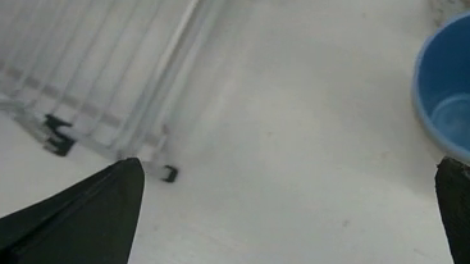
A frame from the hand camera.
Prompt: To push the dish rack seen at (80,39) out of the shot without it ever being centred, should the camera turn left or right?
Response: right

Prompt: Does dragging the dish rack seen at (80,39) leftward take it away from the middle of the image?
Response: yes

